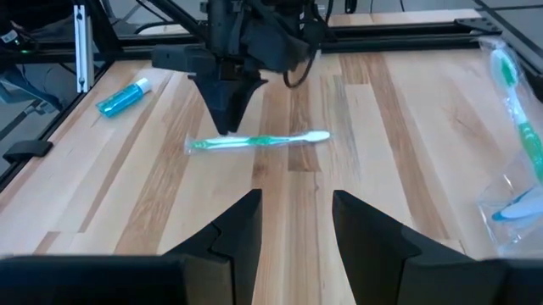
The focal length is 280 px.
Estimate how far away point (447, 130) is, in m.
0.37
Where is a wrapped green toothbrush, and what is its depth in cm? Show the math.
Location: (254, 141)
Endpoints: (184, 145), (330, 137)
Size in pixels = √((330 - 184)² + (145 - 137)²) = 146 px
True size ≈ 20.1 cm
Depth = focal length · true size / size in pixels = 280 · 20.1 / 146 = 38.5 cm
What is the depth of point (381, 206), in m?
0.30
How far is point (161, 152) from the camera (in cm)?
37.7
